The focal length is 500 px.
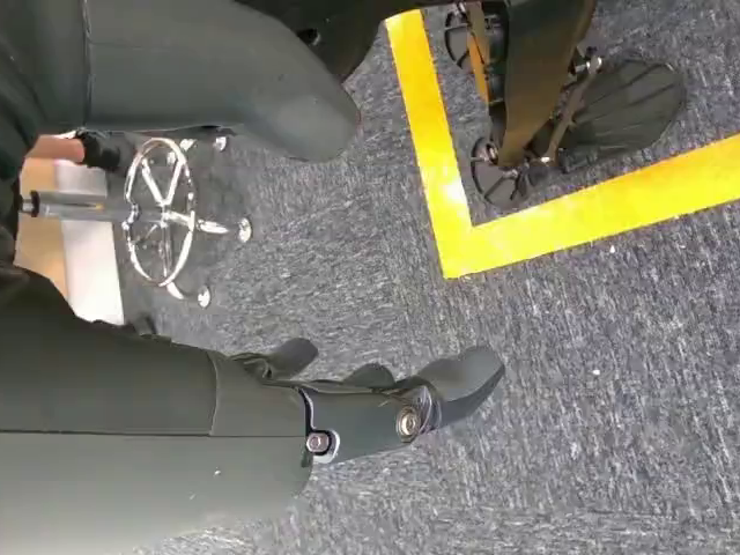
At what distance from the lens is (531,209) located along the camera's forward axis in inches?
22.40

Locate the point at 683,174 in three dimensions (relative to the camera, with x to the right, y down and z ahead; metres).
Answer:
(0.297, -0.098, 0.473)

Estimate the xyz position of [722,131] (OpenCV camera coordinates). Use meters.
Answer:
(0.319, -0.133, 0.454)

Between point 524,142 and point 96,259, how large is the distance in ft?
3.552

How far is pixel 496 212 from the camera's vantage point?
1.956 ft

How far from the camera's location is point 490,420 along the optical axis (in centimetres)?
61.2

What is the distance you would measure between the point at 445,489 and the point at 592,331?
11.39 inches

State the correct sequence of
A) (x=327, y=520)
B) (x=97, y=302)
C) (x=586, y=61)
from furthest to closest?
(x=97, y=302) → (x=327, y=520) → (x=586, y=61)

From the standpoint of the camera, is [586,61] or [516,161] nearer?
[586,61]

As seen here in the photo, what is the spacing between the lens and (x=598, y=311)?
0.527 m

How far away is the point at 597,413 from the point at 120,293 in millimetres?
1104

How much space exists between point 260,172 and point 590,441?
0.650 metres

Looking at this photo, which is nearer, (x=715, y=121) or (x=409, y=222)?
(x=715, y=121)

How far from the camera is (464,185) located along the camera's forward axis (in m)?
0.621

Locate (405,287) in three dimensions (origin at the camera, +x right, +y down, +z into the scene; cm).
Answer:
(4.8, 1.4, 68.7)

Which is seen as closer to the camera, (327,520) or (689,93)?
(689,93)

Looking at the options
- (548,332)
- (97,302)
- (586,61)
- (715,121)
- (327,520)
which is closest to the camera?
(586,61)

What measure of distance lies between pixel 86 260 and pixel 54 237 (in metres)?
0.082

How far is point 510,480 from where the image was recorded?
598mm

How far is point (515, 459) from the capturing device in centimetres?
59.3

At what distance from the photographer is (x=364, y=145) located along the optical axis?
0.720 meters

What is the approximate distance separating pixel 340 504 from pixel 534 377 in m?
0.397

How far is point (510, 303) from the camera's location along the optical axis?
59.0 centimetres
